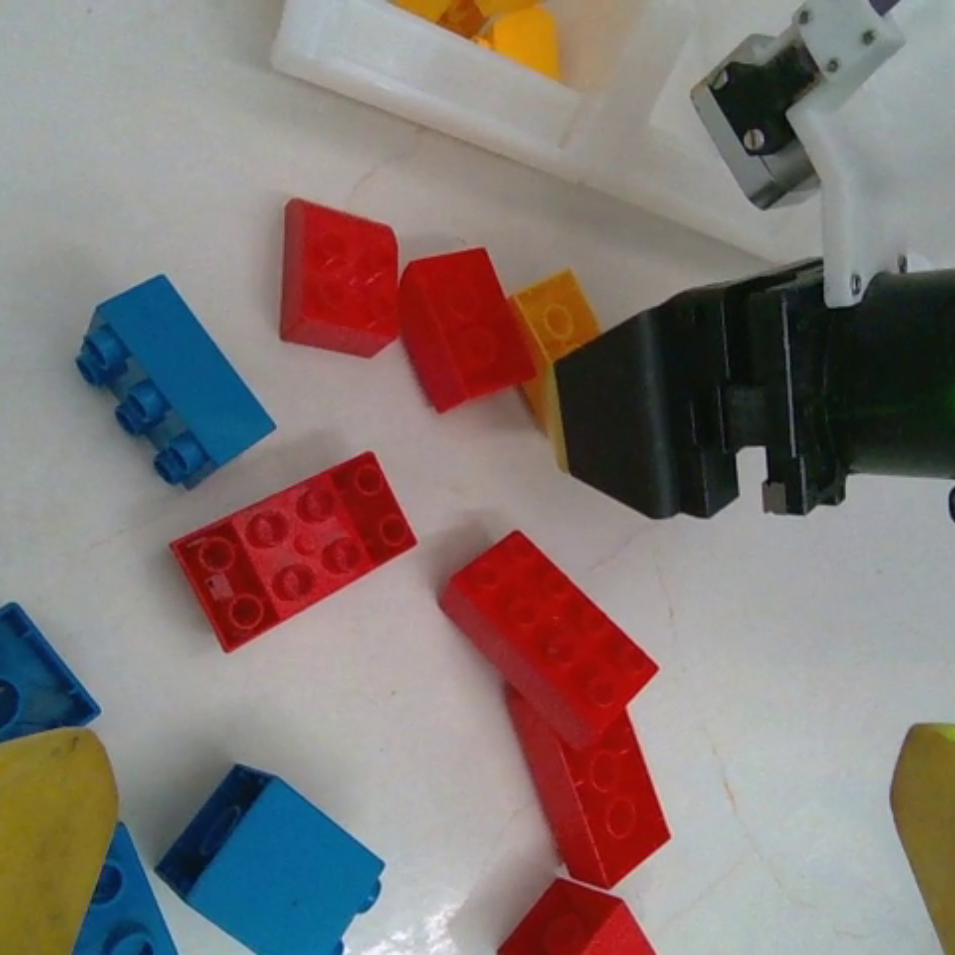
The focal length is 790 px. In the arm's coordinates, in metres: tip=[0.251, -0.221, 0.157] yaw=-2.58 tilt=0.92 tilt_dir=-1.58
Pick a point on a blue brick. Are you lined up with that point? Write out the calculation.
Blue brick: at (269, 866)
Going straight down, the gripper lands at: (190, 735)
Offset right in the picture ≈ 0.013 m
Offset up in the picture ≈ -0.028 m
Picture right, in the arm's axes = (cos(yaw), sin(yaw)) = (cos(-2.58), sin(-2.58)) = (-0.846, -0.533)
Picture up, in the arm's axes = (-sin(yaw), cos(yaw)) = (0.533, -0.846)
Move = offset right × picture right + offset up × picture up = 0.013 × (-0.846, -0.533) + (-0.028) × (0.533, -0.846) = (-0.026, 0.017) m
Goal = tip + move = (0.251, -0.221) + (-0.026, 0.017) = (0.225, -0.204) m
Distance to move = √((-0.026)² + 0.017²) = 0.031 m
Lined up (within 0.02 m)? 0.031 ≥ 0.02, so no
